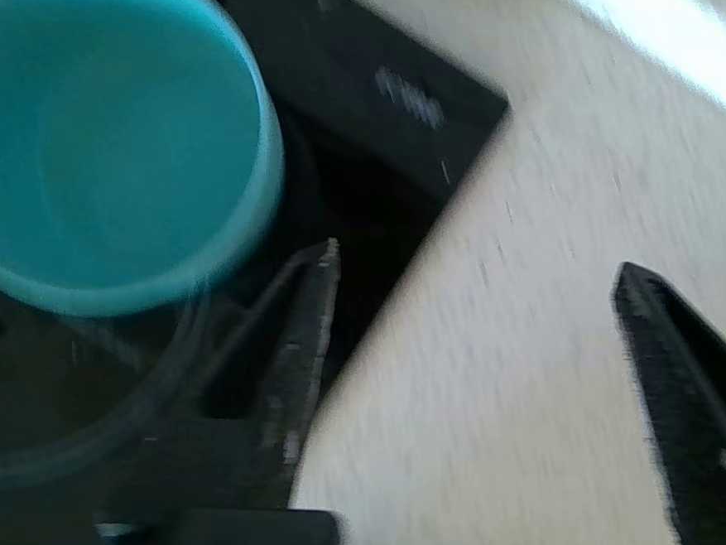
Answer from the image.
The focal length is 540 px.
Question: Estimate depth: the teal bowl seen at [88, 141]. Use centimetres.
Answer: about 23.9 centimetres

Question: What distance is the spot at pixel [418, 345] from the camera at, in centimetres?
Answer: about 24.5 centimetres

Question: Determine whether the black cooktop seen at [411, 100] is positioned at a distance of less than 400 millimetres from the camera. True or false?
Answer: true

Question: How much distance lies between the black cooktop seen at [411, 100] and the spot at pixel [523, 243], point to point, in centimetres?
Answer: about 8.6 centimetres

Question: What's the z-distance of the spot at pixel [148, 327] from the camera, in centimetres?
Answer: about 25.2 centimetres

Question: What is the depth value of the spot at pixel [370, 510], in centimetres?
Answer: about 24.0 centimetres

